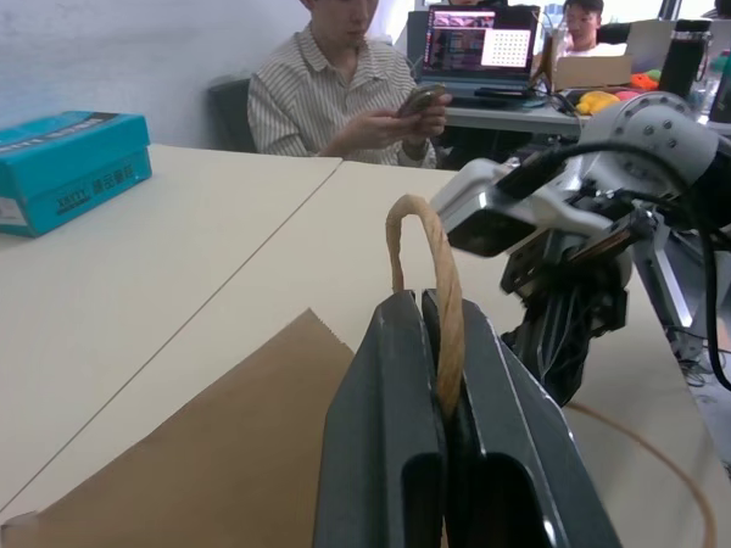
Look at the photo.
How far from the spot at pixel (262, 108) is the spot at pixel (331, 448)? I need it in cm. Don't use digits.
one hundred centimetres
Is it the spot at pixel (378, 106) or the spot at pixel (340, 391) that's closer to the camera?
the spot at pixel (340, 391)
How much more distant than the spot at pixel (444, 258) is the spot at pixel (262, 108)? I need it in cm. Don't use digits.
eighty-nine centimetres
For the spot at pixel (620, 436) and the spot at pixel (331, 448), which is farther from the camera?
the spot at pixel (620, 436)
What's the length of the vector from the spot at pixel (636, 442) to the spot at pixel (444, 258)? I need it in cm. Don't use digits.
thirty-two centimetres
Depth of the spot at pixel (636, 442) from the viewer? I need it in cm. Don't use digits.
thirty-three centimetres
Distance from the spot at pixel (620, 436) to the spot at pixel (378, 106)? I need it in cm. Don't use digits.
eighty-four centimetres
